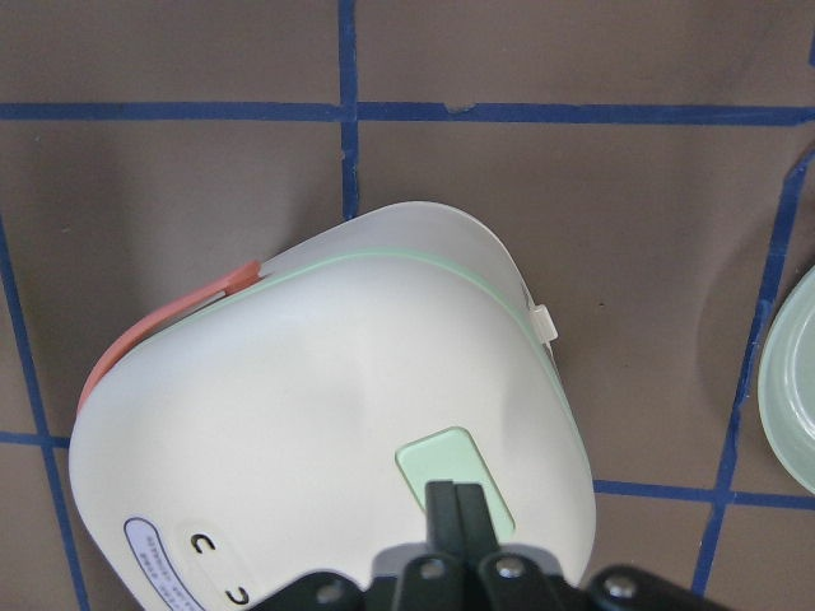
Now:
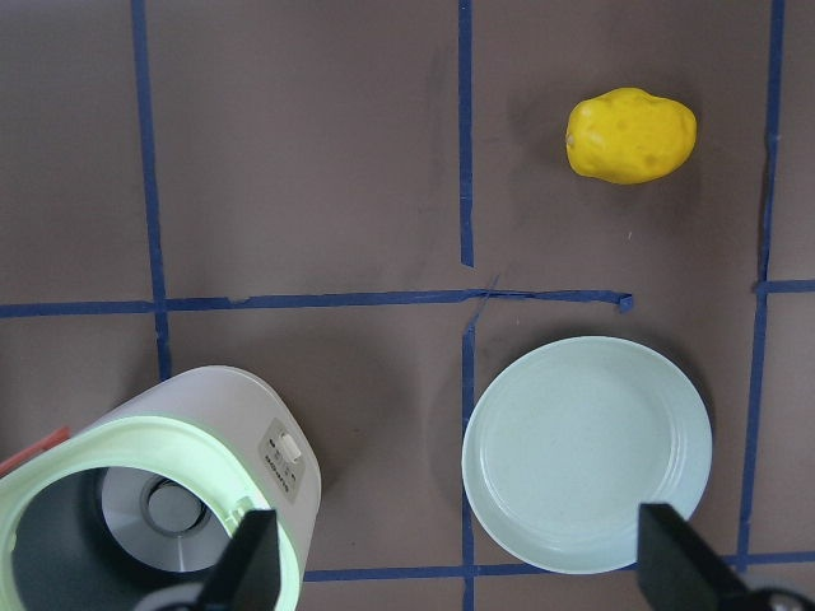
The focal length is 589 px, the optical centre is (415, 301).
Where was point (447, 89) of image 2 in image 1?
out of view
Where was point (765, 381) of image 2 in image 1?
out of view
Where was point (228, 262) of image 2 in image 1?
[450, 49]
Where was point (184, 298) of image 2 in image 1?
[383, 102]
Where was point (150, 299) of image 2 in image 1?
[337, 102]
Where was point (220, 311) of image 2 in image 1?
[432, 123]
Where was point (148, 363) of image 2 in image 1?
[328, 192]
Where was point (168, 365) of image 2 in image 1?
[355, 198]
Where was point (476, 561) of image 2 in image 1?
[734, 487]
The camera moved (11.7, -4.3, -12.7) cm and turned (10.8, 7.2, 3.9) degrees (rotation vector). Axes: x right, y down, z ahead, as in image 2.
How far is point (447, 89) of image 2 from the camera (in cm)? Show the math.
In image 1: out of view, so can't triangulate
Depth ≈ 44.5 cm
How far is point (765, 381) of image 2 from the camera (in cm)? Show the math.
In image 1: out of view, so can't triangulate
Depth ≈ 48.3 cm
